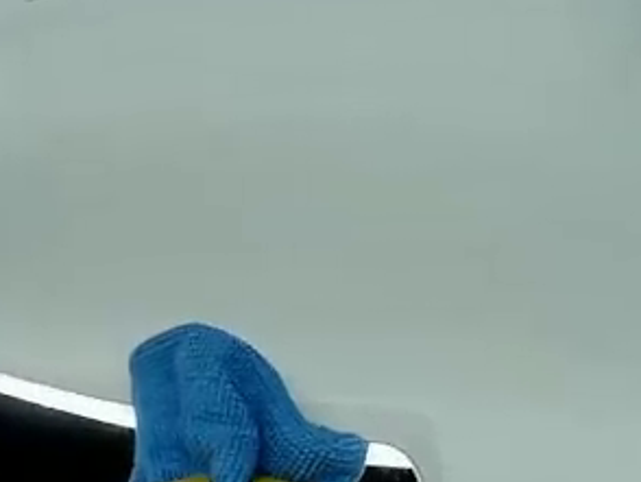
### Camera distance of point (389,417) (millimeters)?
140 mm

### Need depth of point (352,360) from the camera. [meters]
0.151 m

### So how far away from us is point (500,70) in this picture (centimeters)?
24.7 cm

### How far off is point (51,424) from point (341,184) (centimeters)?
14.8 cm

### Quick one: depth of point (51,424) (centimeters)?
12.8 cm

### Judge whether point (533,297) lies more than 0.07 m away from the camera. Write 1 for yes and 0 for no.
1

